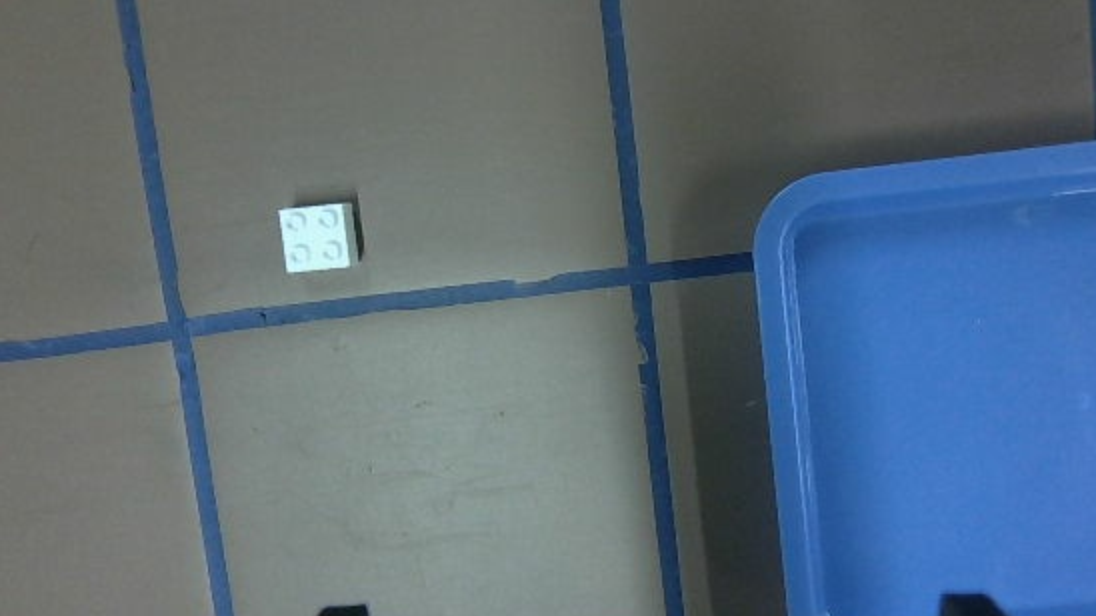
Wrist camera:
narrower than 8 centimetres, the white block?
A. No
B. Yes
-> B
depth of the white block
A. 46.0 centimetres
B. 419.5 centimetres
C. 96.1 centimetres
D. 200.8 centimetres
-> A
